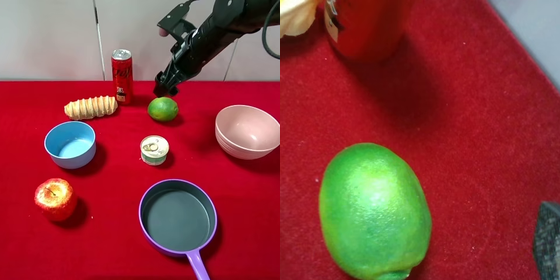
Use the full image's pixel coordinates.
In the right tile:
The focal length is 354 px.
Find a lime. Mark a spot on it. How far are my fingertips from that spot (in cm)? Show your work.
Where the fingertips would meet: at (396, 229), depth ~ 12.0 cm
Lime: at (374, 210), depth ~ 18.4 cm
Forward = object depth - fingertip depth = 18.4 - 12.0 = 6.4 cm
Right of the fingertips ~ -1.0 cm
Down from the fingertips ~ 0.6 cm
Total distance = sqrt(forward**2 + right**2 + down**2) = sqrt(6.4**2 + (-1.0)**2 + 0.6**2) = 6.5 cm
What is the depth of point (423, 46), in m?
0.280
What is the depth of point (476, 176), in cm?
26.5
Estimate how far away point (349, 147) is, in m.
0.217
